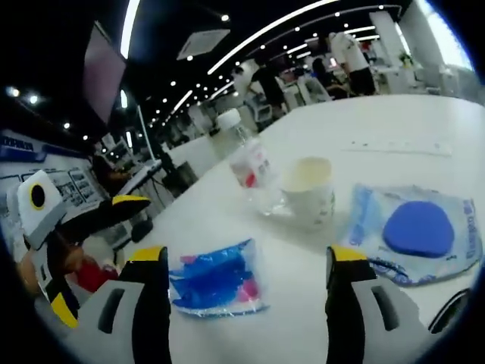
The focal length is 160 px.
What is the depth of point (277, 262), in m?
0.18
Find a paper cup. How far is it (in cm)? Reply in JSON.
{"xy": [307, 187], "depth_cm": 15.7}
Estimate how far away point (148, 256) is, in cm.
7.8
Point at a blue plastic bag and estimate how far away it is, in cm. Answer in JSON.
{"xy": [216, 283], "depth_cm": 16.3}
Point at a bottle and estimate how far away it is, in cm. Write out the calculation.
Location: (253, 171)
Edge pixels: (233, 171), (266, 152)
Span in pixels = √((266 − 233)² + (171 − 152)²) = 38 px
Actual span ≈ 5.4 cm
Distance from the camera = focal length × actual span ÷ span in pixels = 160 × 5.4 ÷ 38 = 22.7 cm
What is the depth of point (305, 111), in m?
0.79
